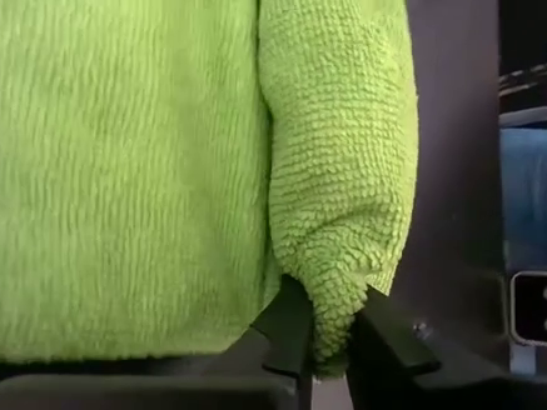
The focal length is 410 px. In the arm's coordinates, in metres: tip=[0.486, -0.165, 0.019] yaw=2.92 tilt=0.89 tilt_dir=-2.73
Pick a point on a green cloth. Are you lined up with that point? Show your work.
Green cloth: pixel (149, 150)
Going straight down, the gripper lands at: (255, 296)
Gap right in the image ≈ -0.038 m
Gap up in the image ≈ 0.039 m
Image right, in the arm's axes = (cos(yaw), sin(yaw)) = (cos(2.92), sin(2.92)) = (-0.976, 0.220)
Image up, in the arm's axes = (-sin(yaw), cos(yaw)) = (-0.220, -0.976)
Move = gap right × image right + gap up × image up = -0.038 × (-0.976, 0.220) + 0.039 × (-0.220, -0.976) = (0.029, -0.046) m
Target = tip + move = (0.486, -0.165) + (0.029, -0.046) = (0.515, -0.211) m
Distance to move = √(0.029² + (-0.046)²) = 0.054 m
Lined up (within 0.02 m)? 0.054 ≥ 0.02, so no
